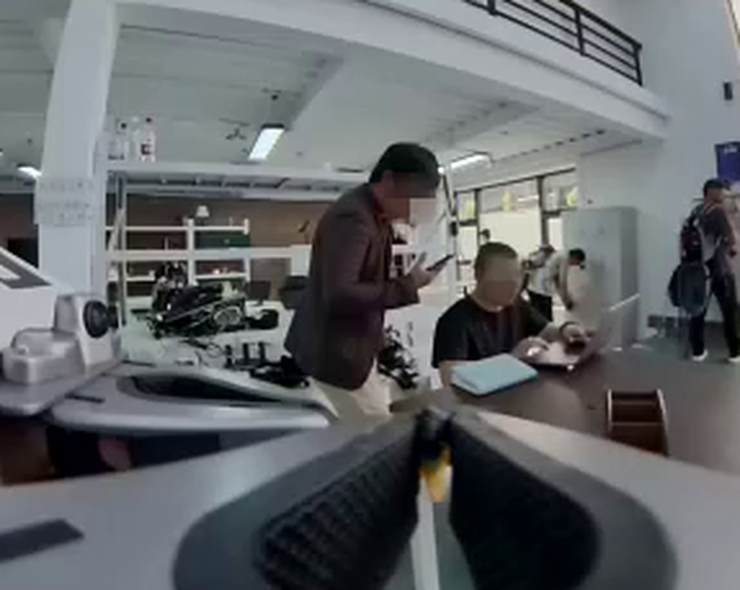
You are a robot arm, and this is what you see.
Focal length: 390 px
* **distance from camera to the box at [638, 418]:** 0.59 m.
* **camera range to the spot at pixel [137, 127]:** 1.63 m.
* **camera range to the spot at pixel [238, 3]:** 1.57 m.
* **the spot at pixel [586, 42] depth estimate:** 2.93 m.
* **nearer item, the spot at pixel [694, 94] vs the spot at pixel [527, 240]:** The spot at pixel [694, 94].
